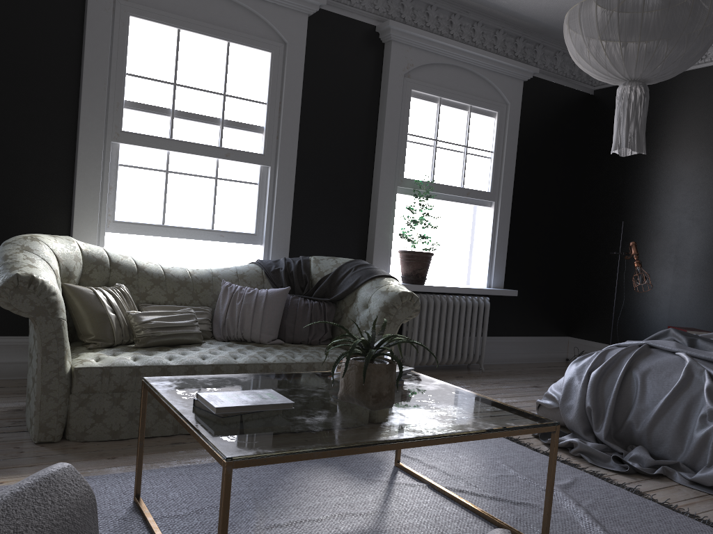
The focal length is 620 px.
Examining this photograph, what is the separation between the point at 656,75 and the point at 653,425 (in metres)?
2.15

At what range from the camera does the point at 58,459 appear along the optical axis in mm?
3187

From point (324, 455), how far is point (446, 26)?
5726mm

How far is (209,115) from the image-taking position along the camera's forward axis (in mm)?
5289

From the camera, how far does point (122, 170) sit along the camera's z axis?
197 inches

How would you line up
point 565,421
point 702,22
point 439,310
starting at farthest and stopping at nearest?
point 439,310
point 565,421
point 702,22

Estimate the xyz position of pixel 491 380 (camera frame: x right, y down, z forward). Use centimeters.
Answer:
(139, 104, 632)

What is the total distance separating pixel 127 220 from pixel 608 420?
395 centimetres

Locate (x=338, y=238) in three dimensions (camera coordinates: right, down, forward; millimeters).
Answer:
(-177, -411, 6148)

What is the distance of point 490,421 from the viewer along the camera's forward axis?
8.17 ft

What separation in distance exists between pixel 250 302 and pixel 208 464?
62.1 inches

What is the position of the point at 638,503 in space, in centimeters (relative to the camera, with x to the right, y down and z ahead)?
(148, 118, 324)

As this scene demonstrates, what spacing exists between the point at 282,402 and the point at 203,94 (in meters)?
3.74

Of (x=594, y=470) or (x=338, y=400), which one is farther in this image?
(x=594, y=470)

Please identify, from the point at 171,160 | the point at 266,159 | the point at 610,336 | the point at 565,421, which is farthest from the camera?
the point at 610,336

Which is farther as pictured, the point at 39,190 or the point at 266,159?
the point at 266,159

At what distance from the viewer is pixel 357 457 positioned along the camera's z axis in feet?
11.8

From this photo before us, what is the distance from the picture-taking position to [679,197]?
688cm

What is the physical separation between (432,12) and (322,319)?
363 cm

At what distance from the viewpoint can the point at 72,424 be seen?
11.4ft

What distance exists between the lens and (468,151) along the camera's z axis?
22.4ft

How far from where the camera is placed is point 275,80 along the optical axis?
5548mm

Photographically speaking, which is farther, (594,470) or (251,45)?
(251,45)
